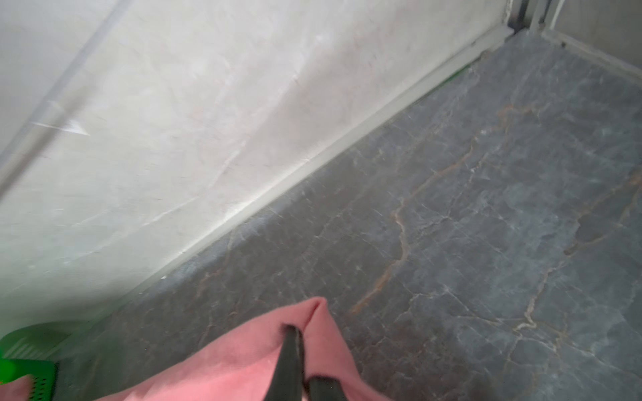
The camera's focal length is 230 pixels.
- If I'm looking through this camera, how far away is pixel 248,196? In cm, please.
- It's 35.4 cm away.
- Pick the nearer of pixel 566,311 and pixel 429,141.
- Pixel 566,311 is closer to the camera.
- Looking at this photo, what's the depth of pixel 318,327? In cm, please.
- Looks like 8.6 cm.
